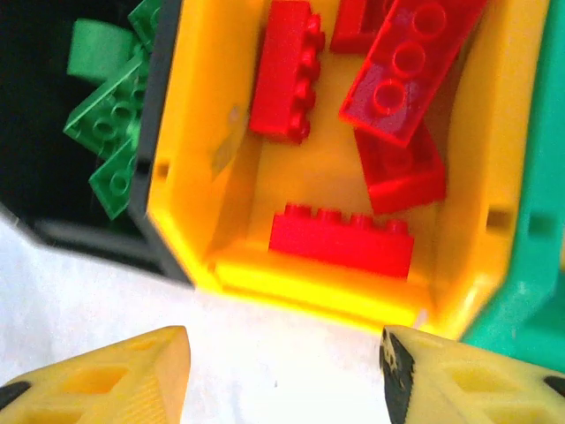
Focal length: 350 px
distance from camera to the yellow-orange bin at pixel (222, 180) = 6.5 in
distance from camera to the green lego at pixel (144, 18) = 8.0 in
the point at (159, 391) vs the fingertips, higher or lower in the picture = lower
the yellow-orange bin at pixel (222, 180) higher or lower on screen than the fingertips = higher
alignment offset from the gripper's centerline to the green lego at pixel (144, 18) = 3.2 in to the left / 3.4 in up
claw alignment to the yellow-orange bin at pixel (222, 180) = 1.1 in to the left / 0.5 in up
